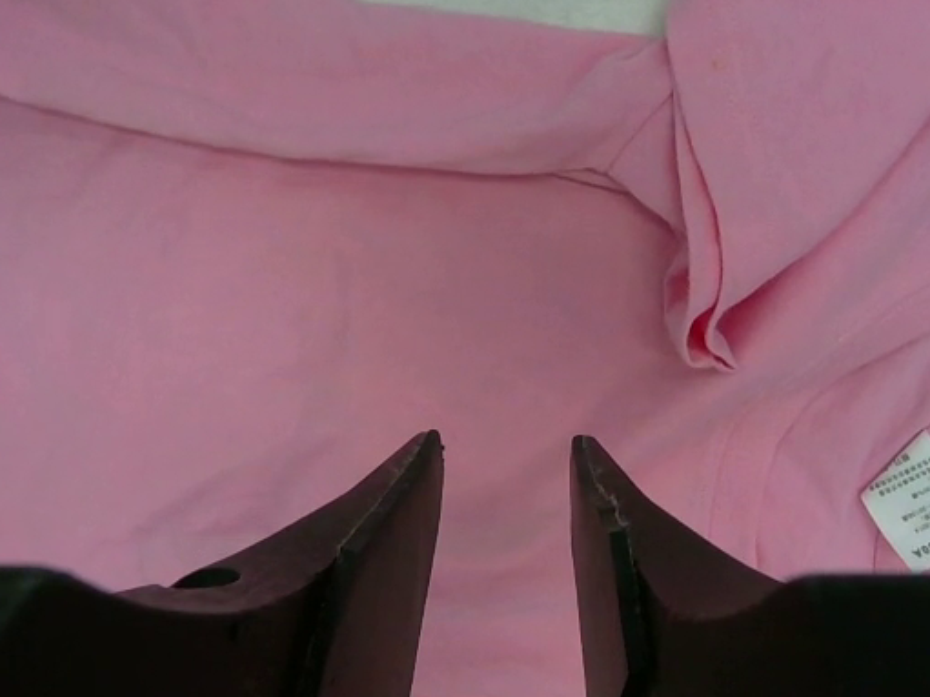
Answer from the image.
Tell me the sideways offset of the pink cloth at column 228, row 282 relative to the end effector. (in metres) Reply in plain English.
For the fingers to line up with the pink cloth at column 228, row 282, the hand should shift 0.110 m left.
How far to go forward till I'm level with the pink cloth at column 228, row 282? (in metres) Reply in plain English.
The along-axis distance from the fingertips to the pink cloth at column 228, row 282 works out to 0.115 m.
